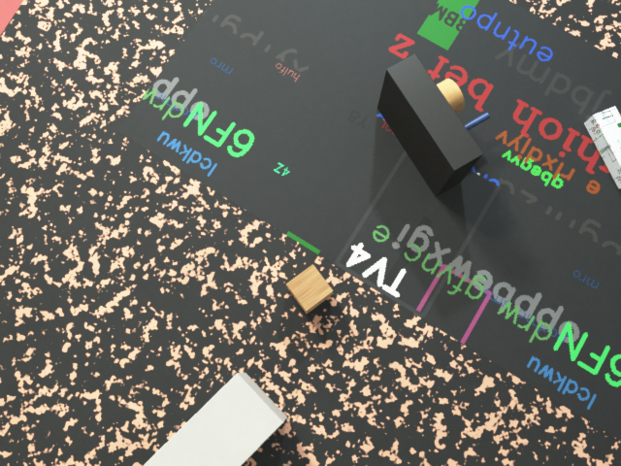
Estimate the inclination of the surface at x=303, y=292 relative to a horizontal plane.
approx. 0°
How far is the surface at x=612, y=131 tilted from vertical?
approx. 90°
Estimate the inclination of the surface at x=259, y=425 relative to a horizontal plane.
approx. 0°
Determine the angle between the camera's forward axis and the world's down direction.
approx. 12°
